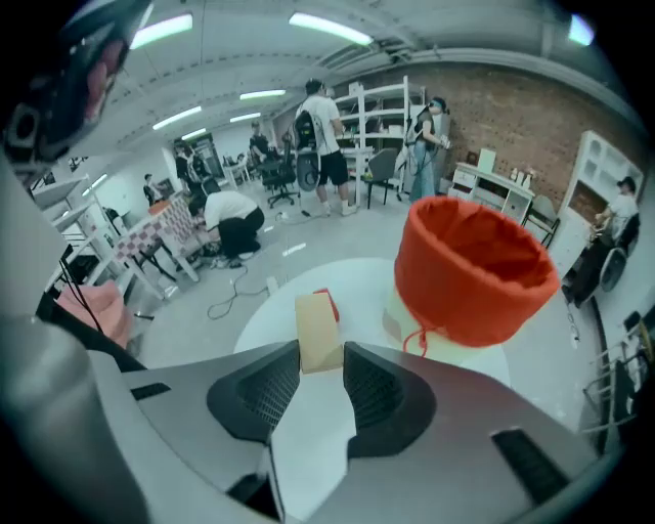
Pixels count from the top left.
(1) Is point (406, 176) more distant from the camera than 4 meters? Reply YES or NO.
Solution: NO
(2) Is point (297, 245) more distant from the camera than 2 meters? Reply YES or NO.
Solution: NO
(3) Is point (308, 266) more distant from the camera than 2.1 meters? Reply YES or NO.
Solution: NO
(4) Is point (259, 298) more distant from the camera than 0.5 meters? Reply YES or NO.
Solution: YES
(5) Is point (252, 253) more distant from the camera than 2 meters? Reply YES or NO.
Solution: NO
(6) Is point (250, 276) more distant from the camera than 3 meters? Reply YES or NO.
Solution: NO
